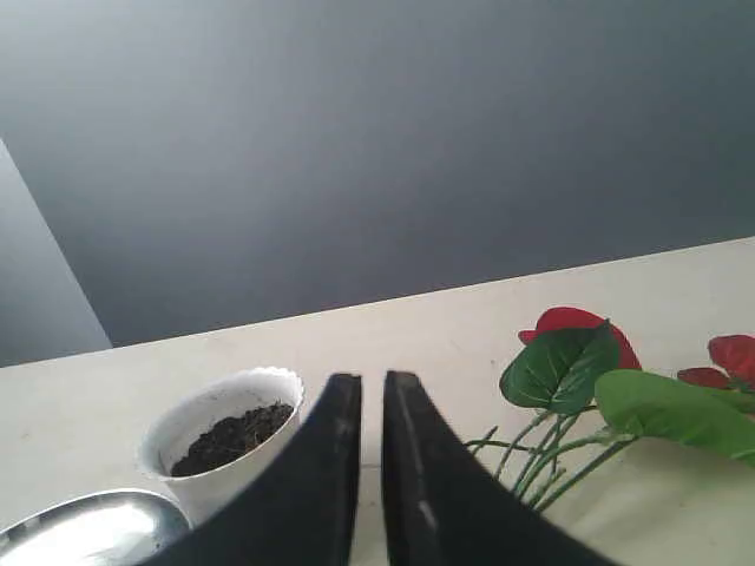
Operator: What's the camera's distance to the flower located at column 560, row 366?
A: 69.5 centimeters
B: 22.6 centimeters
C: 39.6 centimeters
Robot: C
Operator: What left/right and up/down correction puts the pot located at column 201, row 419 dead ahead of the jaws?
A: 13.6 centimeters to the right; 21.1 centimeters down
B: 13.6 centimeters to the right; 21.1 centimeters up
C: 13.6 centimeters to the left; 21.1 centimeters down
D: 13.6 centimeters to the left; 21.1 centimeters up
Robot: C
Operator: For this image, determine the depth of the pot located at column 201, row 419.
A: 32.1 centimeters
B: 46.8 centimeters
Robot: B
Operator: Side of the flower located at column 560, row 366 with respect to the end effector: left or right?
A: left
B: right
Robot: B
